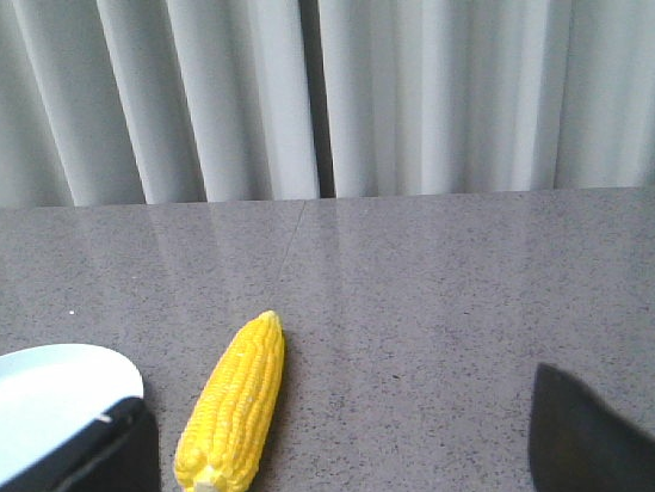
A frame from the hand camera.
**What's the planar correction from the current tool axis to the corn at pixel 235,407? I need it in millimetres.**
You'd move 68 mm to the left and 137 mm down.

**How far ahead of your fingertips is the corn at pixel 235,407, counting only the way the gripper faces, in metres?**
The corn at pixel 235,407 is 0.22 m ahead.

